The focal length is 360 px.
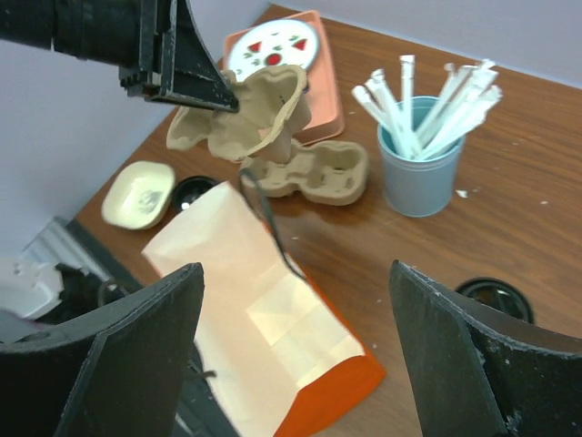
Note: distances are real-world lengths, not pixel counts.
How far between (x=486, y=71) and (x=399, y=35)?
16.39 inches

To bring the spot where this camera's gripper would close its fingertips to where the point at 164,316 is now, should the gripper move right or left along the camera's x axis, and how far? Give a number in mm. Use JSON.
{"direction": "left", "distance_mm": 38}

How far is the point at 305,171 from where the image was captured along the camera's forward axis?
58.0cm

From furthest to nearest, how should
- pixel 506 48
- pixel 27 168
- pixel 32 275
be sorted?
pixel 27 168
pixel 506 48
pixel 32 275

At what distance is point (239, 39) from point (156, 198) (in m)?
0.416

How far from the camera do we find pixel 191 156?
29.80 inches

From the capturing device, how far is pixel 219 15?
84.2 centimetres

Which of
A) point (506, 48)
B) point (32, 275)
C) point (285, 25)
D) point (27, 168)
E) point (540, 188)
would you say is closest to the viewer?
point (32, 275)

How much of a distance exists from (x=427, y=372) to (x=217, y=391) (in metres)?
0.213

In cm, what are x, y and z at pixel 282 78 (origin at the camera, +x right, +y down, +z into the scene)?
(-1.5, -13.3, 32.7)

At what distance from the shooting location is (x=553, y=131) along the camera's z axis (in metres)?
0.570

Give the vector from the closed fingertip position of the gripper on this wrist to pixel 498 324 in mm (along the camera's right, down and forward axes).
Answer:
(49, 6, -66)

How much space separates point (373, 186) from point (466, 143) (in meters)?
0.173

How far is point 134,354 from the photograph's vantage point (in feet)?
0.281

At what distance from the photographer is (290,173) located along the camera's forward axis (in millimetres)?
582

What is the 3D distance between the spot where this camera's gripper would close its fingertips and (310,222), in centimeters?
46.8

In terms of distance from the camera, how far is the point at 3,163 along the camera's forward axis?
650 mm

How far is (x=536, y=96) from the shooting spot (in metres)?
0.605

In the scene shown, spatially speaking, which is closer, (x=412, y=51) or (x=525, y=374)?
(x=525, y=374)

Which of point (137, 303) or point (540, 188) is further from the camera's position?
point (540, 188)

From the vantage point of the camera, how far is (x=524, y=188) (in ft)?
1.785

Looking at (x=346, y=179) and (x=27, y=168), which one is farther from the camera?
(x=27, y=168)

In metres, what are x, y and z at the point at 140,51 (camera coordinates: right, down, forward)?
(-0.126, -0.138, 0.283)

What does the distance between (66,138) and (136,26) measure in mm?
539

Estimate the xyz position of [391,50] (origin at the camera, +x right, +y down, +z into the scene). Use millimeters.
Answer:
(192, -358, 733)

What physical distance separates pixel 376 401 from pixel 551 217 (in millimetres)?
364

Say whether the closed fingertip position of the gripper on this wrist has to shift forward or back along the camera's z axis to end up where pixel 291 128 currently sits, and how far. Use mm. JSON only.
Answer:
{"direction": "forward", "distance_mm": 159}
